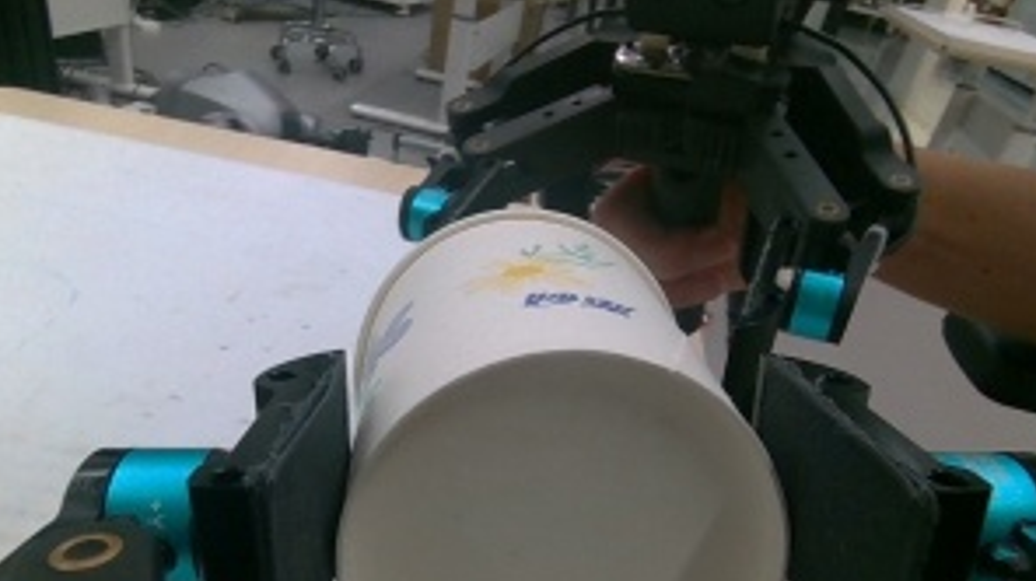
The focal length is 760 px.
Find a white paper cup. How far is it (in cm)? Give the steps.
Pixel: (561, 533)
Endpoints: (354, 462), (783, 505)
Size in pixels = √((783 - 354)² + (505 - 462)²) = 431 px
Real size ≈ 4.8 cm
Distance from the camera = focal length · real size / size in pixels = 760 · 4.8 / 431 = 8.5 cm
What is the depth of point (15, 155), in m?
0.49
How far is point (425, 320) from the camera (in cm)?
10.2
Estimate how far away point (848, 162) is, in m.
0.20
